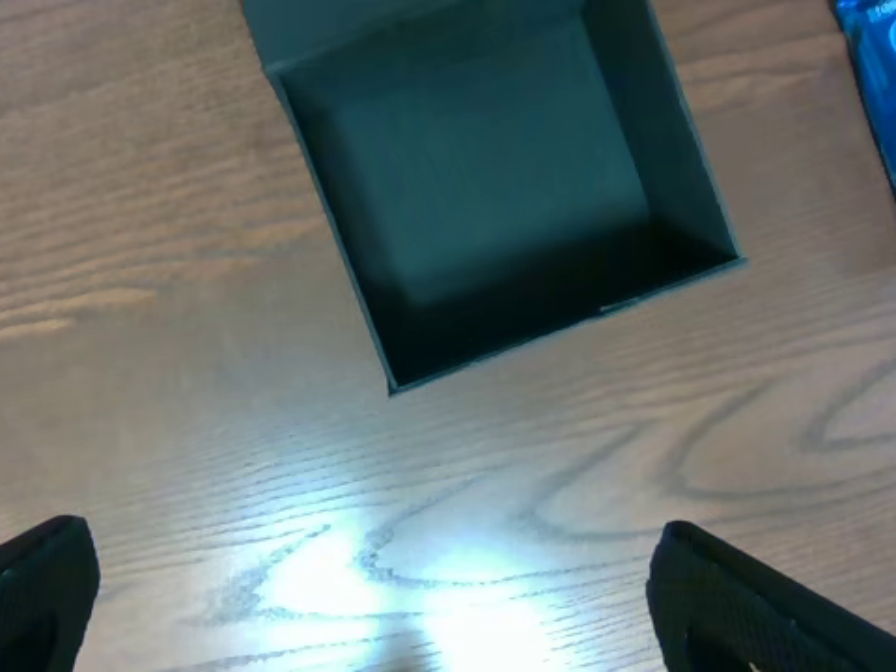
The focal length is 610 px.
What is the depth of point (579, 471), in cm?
40.0
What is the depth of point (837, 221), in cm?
38.6
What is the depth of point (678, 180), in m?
0.341
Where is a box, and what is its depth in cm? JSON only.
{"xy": [490, 118], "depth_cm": 38.9}
